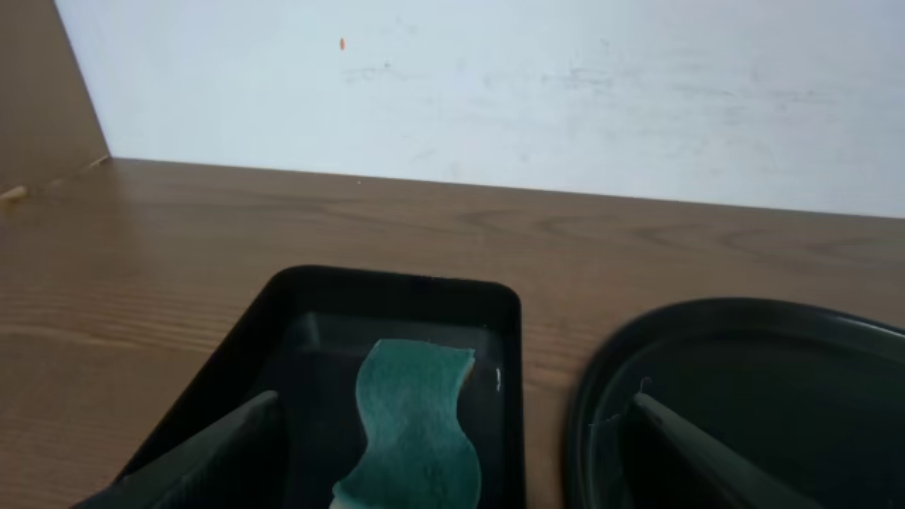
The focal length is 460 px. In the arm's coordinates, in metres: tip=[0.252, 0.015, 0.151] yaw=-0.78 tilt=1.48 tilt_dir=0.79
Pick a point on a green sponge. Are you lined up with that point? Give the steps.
Green sponge: at (417, 423)
Going straight down, the gripper lands: below the image
Gap right in the image ~ -0.014 m
Gap up in the image ~ 0.105 m
Image right, in the arm's axes = (cos(yaw), sin(yaw)) = (cos(-0.78), sin(-0.78)) = (0.711, -0.703)
Image up, in the arm's axes = (-sin(yaw), cos(yaw)) = (0.703, 0.711)
Move = gap right * image right + gap up * image up = -0.014 * (0.711, -0.703) + 0.105 * (0.703, 0.711) = (0.064, 0.084) m
Target = tip + move = (0.252, 0.015) + (0.064, 0.084) = (0.316, 0.099) m
Distance to move = sqrt(0.064**2 + 0.084**2) = 0.106 m
Lined up (within 0.02 m)? 0.106 >= 0.02, so no
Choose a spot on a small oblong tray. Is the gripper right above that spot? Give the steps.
Small oblong tray: at (283, 318)
Going straight down, the gripper lands: below the image
Gap right in the image ~ -0.126 m
Gap up in the image ~ 0.211 m
Image right, in the arm's axes = (cos(yaw), sin(yaw)) = (cos(-0.78), sin(-0.78)) = (0.711, -0.703)
Image up, in the arm's axes = (-sin(yaw), cos(yaw)) = (0.703, 0.711)
Move = gap right * image right + gap up * image up = -0.126 * (0.711, -0.703) + 0.211 * (0.703, 0.711) = (0.059, 0.239) m
Target = tip + move = (0.252, 0.015) + (0.059, 0.239) = (0.311, 0.254) m
Distance to move = sqrt(0.059**2 + 0.239**2) = 0.246 m
Lined up (within 0.02 m)? 0.246 >= 0.02, so no
